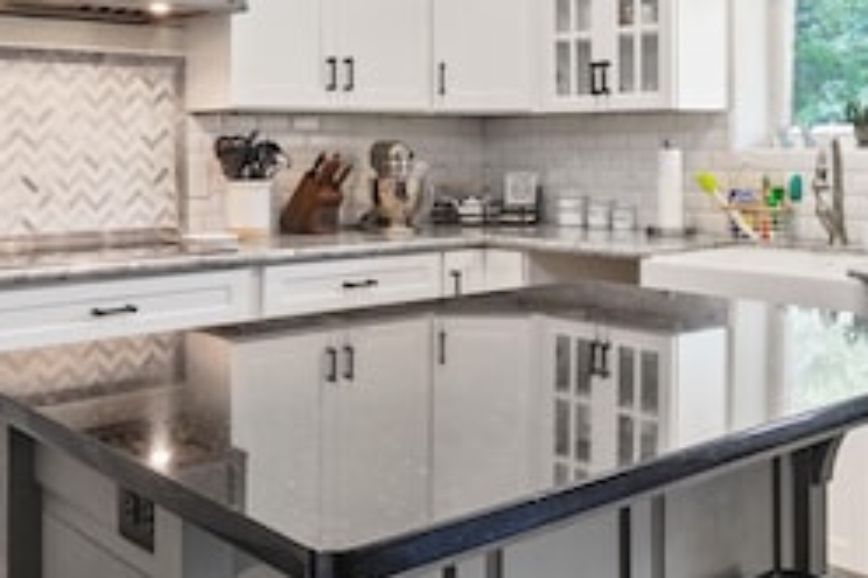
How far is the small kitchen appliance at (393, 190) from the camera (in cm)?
461.7
